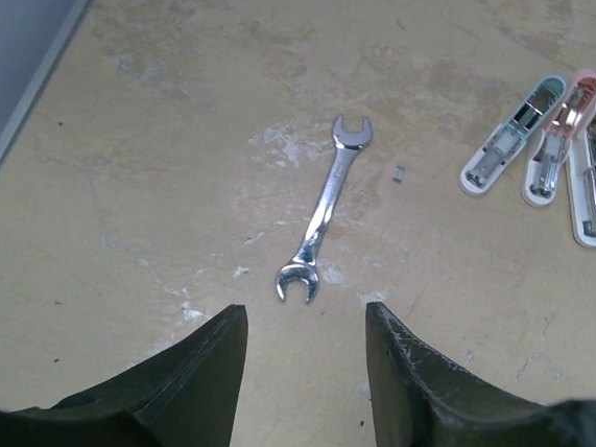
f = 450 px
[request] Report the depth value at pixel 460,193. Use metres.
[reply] 0.377
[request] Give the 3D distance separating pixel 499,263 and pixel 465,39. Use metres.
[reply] 0.221
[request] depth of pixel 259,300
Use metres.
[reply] 0.351
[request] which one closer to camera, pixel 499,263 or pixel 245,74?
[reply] pixel 499,263
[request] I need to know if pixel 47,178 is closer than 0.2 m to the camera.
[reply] no
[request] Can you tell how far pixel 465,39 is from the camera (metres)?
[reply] 0.425
